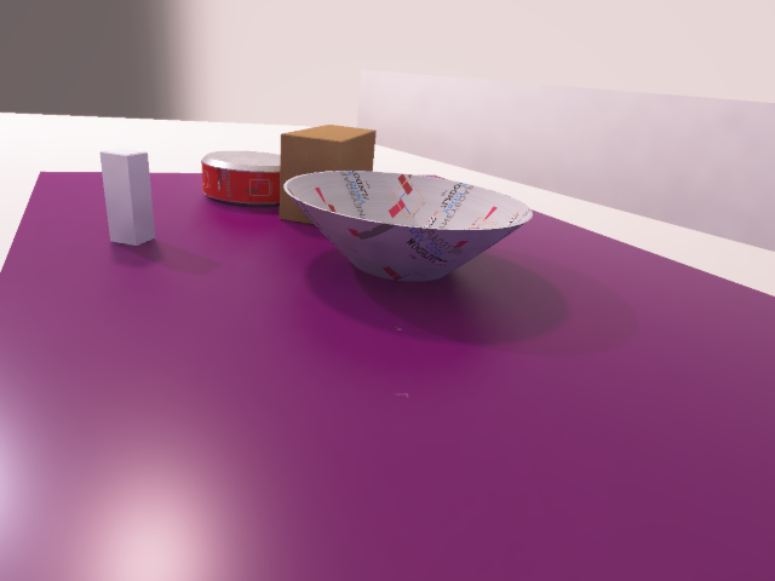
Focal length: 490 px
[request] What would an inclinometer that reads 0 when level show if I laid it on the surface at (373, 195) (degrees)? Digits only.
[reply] 47
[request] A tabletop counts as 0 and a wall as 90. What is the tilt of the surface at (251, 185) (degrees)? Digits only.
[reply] 90
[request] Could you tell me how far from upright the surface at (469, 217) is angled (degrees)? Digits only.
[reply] 44
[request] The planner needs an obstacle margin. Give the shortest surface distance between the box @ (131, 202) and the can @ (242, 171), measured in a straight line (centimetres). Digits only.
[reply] 10.0
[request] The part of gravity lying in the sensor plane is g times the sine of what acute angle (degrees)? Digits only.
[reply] 67
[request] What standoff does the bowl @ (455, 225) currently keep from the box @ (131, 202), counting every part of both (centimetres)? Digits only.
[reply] 8.3
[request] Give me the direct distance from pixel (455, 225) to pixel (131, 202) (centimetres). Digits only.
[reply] 20.8
